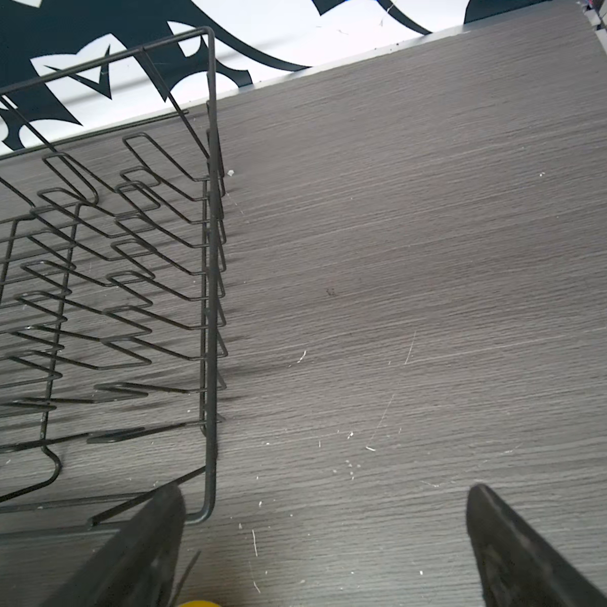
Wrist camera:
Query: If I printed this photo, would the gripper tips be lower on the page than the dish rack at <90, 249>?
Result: Yes
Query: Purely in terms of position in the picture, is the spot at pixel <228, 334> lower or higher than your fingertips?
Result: Higher
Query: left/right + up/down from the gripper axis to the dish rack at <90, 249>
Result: Left by 27.0 cm; down by 2.9 cm
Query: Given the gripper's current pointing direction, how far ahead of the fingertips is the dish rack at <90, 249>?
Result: 30.1 cm
